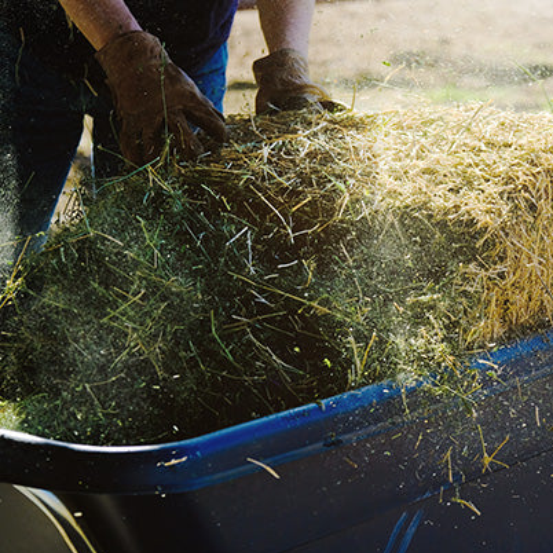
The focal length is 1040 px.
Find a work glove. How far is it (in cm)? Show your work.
Pixel: (154, 99)
Opposite edges: (113, 40), (194, 157)
Size in the image = √((194 − 113)² + (157 − 40)²) = 142 px
Real size ≈ 20.0 cm
Depth = focal length × real size / size in the image = 1040 × 20.0 / 142 = 146.5 cm
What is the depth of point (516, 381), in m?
1.258
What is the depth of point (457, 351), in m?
1.264
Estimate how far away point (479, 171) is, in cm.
137.6
